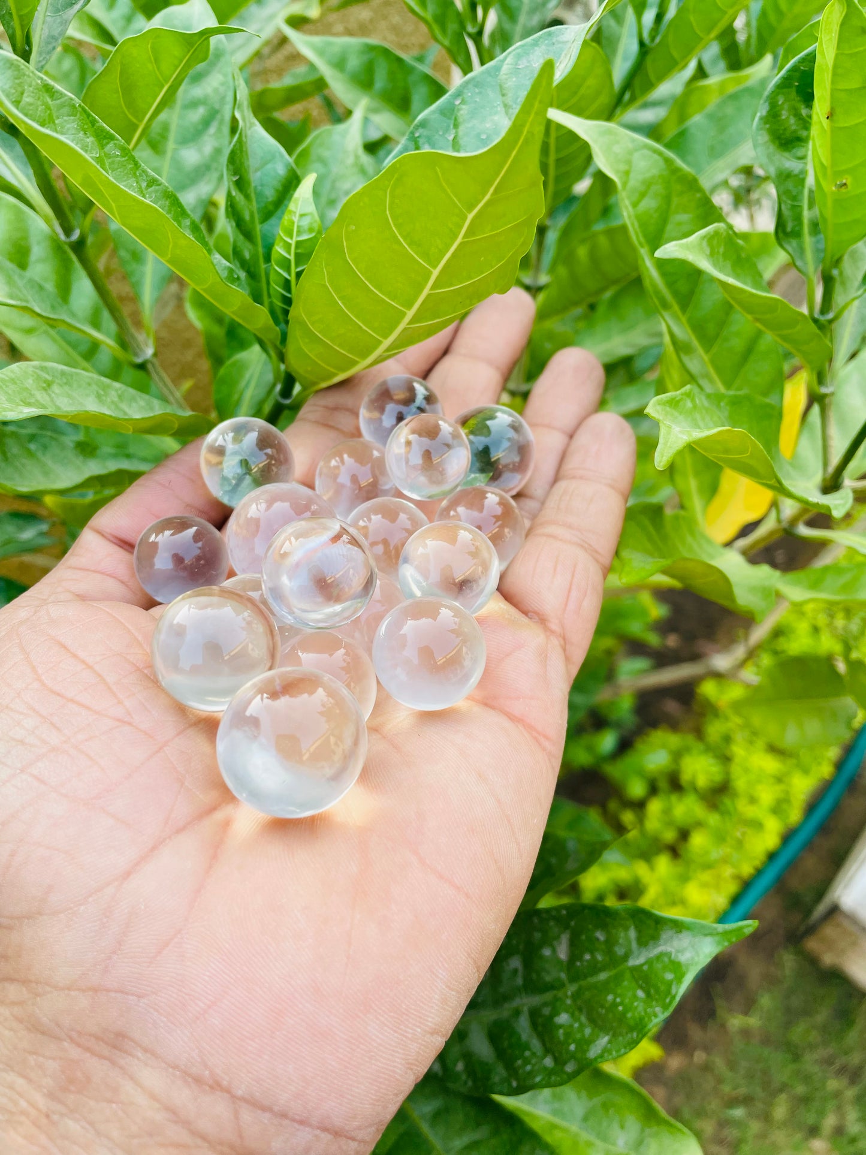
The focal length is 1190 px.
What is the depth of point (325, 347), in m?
0.17
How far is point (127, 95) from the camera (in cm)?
15.9
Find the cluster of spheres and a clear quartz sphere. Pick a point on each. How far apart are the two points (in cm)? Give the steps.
Cluster of spheres: pixel (335, 585), depth ~ 16.7 cm
Clear quartz sphere: pixel (292, 743), depth ~ 14.7 cm
Gap in the image plane ~ 2.0 cm
Depth gap = 16.7 - 14.7 = 2.0 cm
Distance = sqrt(gap in the image plane**2 + depth gap**2) = sqrt(2.0**2 + 2.0**2) = 2.8 cm
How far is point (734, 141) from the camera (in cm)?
19.5
